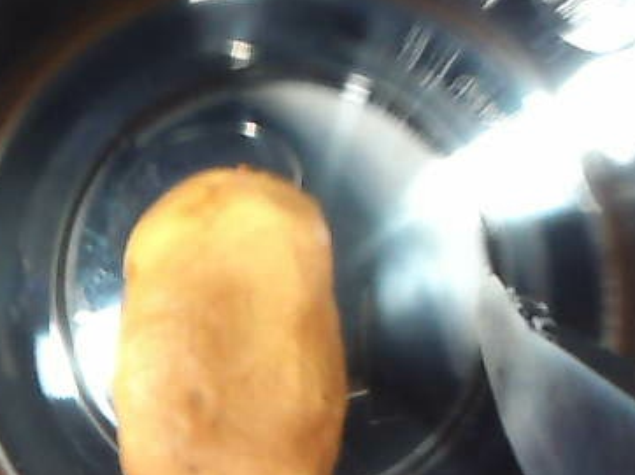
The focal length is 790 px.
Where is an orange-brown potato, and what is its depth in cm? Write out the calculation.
Position in the image: (230, 370)
Endpoints: (119, 345), (343, 363)
Size in the image = sqrt((343 - 119)**2 + (363 - 345)**2) = 225 px
True size ~ 4.5 cm
Depth = focal length * true size / size in the image = 790 * 4.5 / 225 = 15.8 cm
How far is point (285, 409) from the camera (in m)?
0.147
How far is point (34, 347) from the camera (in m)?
0.228
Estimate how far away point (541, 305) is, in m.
0.209
